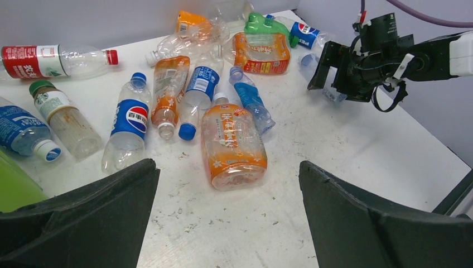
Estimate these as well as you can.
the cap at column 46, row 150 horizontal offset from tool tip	left by 29.5 cm
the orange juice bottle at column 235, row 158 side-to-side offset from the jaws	right by 0.4 cm
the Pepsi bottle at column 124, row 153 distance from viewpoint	39.3 cm
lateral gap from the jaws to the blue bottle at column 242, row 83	right by 1.6 cm
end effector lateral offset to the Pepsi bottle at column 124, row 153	left by 17.8 cm
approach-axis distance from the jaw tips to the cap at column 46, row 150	13.8 cm
